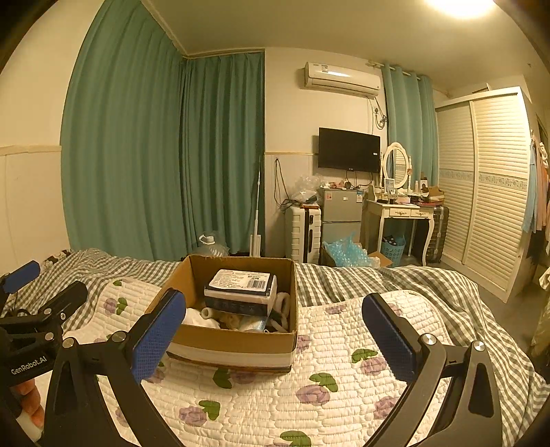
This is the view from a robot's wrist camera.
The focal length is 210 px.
- depth of the wrapped pack near x=242, y=287
a) 0.17 m
b) 0.34 m
- b
- What's the z-distance of the cardboard box near x=237, y=347 from the camera?
a) 0.49 m
b) 1.00 m
c) 0.12 m
d) 0.24 m
- d
- How far is the spot at x=359, y=128 from where the picture was taken?
a) 1.99 m
b) 4.29 m
c) 0.93 m
- a
- Determine whether the spot at x=300, y=202 is located at a distance greater than 1.1 m from the camera.
a) Yes
b) No
- a
- Find the depth of the spot at x=403, y=152.
a) 1.96 m
b) 7.51 m
c) 3.84 m
d) 14.71 m
- a
- Estimate the camera's range to the spot at x=249, y=148.
a) 2.08 m
b) 1.13 m
- a
- How far into the scene is the spot at x=213, y=96, counting from the camera?
a) 0.43 m
b) 4.03 m
c) 0.90 m
d) 1.91 m
- d
